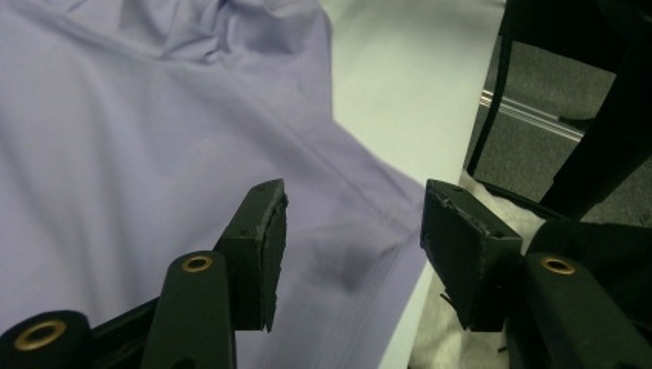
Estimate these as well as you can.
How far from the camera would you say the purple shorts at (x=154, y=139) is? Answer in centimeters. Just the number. 20.4
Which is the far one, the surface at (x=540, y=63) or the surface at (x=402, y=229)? surface at (x=540, y=63)
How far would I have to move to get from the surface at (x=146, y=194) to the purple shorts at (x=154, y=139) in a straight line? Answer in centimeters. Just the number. 3.9
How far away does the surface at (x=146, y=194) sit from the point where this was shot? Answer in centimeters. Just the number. 18.4
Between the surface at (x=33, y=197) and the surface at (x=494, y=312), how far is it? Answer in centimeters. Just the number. 21.9
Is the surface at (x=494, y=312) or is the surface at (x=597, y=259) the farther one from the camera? surface at (x=597, y=259)
